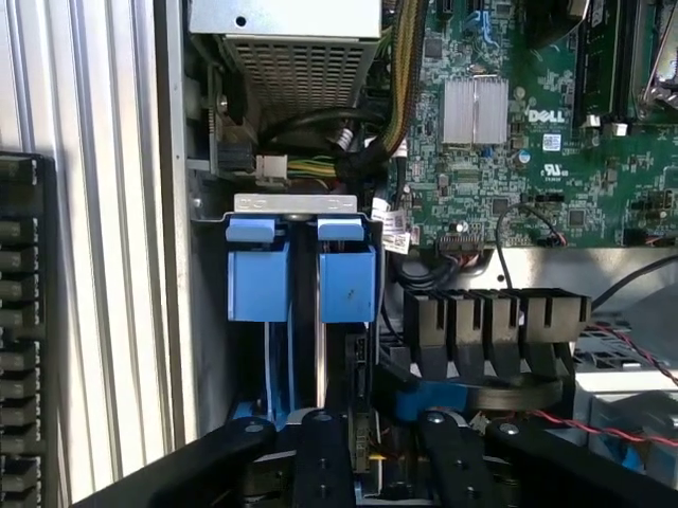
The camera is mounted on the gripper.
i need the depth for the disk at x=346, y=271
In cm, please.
It's roughly 16cm from the lens.

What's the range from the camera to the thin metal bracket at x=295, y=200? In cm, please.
15cm, roughly.

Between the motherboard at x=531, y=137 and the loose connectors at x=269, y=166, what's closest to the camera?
The loose connectors sits closer.

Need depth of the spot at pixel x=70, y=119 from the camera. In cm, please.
29cm, roughly.

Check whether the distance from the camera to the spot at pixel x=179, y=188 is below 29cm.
yes

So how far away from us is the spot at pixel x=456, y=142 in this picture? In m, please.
Approximately 0.28m.

